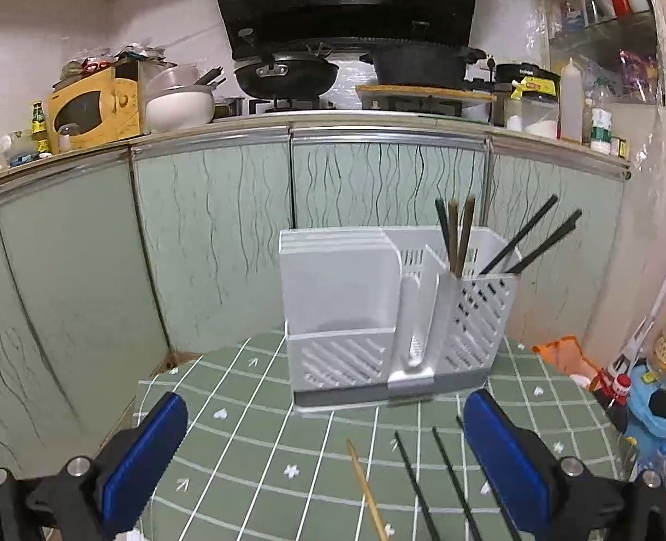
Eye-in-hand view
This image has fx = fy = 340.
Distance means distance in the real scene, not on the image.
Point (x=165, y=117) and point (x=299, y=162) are 14 inches apart.
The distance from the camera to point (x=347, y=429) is 13 inches.
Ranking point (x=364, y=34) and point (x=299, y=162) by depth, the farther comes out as point (x=364, y=34).
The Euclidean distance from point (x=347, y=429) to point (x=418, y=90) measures 32 inches.
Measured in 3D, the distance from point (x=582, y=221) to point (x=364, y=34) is 38 inches.
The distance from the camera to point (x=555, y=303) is 30 inches.
